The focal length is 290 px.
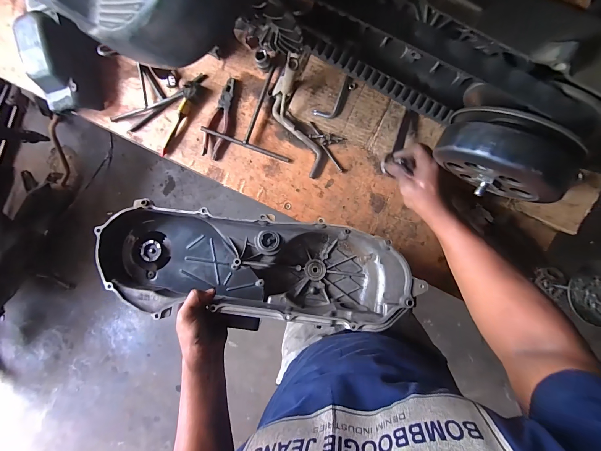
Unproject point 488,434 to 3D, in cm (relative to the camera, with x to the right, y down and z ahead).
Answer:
(13.8, 15.3, 20.9)

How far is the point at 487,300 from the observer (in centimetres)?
37.3

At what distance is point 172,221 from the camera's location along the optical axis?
1.638 ft

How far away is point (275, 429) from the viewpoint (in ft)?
0.844

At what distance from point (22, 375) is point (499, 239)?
91.44 inches

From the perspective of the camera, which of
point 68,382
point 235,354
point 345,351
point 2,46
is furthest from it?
point 68,382

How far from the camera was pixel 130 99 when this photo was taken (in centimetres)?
61.4

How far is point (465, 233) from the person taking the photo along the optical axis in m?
0.407

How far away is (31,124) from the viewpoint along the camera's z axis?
151.6cm

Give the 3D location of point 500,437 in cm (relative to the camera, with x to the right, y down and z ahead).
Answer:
(14.4, 15.3, 20.6)

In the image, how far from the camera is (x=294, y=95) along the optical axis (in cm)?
57.0

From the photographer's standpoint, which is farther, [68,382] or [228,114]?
[68,382]

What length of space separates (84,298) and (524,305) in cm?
189.7

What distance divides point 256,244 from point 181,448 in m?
0.295

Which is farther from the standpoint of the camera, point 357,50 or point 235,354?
point 235,354

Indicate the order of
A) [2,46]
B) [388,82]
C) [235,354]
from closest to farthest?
1. [388,82]
2. [2,46]
3. [235,354]

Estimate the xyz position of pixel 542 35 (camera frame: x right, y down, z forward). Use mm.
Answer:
(174, -136, 205)

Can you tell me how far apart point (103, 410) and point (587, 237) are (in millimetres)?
2371

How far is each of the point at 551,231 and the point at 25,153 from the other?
204.9cm

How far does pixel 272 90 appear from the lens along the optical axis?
0.570 meters

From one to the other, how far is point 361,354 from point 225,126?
19.15 inches

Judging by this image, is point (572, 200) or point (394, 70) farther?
point (572, 200)

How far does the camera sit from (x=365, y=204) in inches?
21.89
